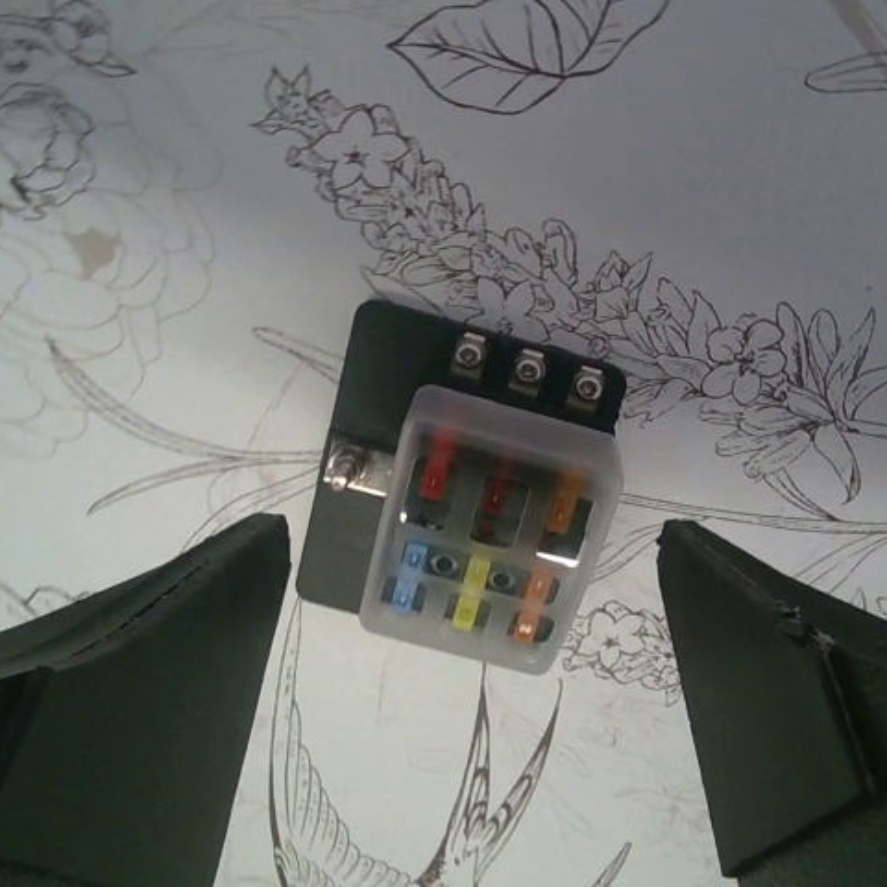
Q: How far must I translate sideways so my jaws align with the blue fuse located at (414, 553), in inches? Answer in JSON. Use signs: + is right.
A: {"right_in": -0.4}
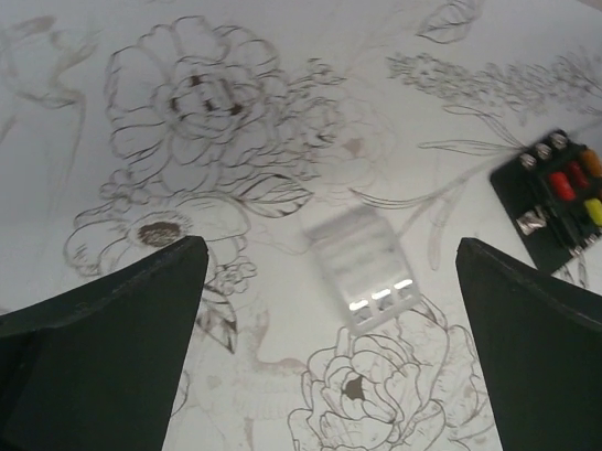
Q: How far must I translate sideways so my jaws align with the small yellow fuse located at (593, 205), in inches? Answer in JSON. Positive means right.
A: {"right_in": 7.1}
